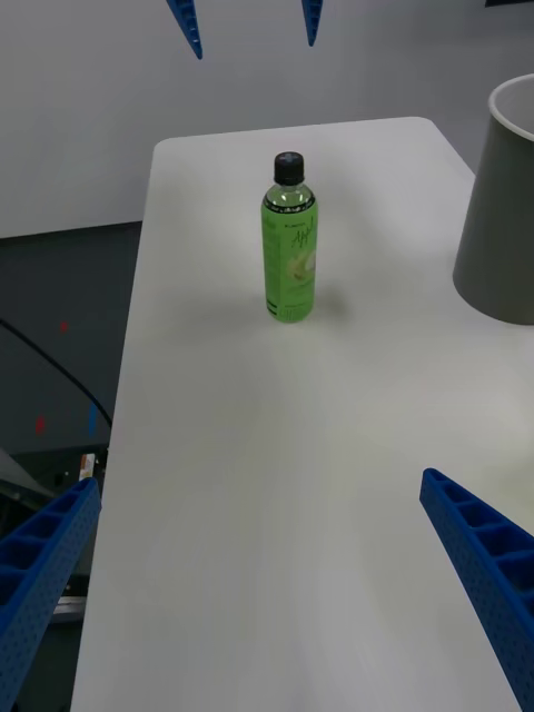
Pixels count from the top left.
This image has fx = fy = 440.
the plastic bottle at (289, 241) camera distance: 45.3 cm
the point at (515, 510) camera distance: 40.5 cm
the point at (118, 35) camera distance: 144.8 cm
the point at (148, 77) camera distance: 156.4 cm
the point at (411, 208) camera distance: 71.5 cm
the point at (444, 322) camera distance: 55.6 cm
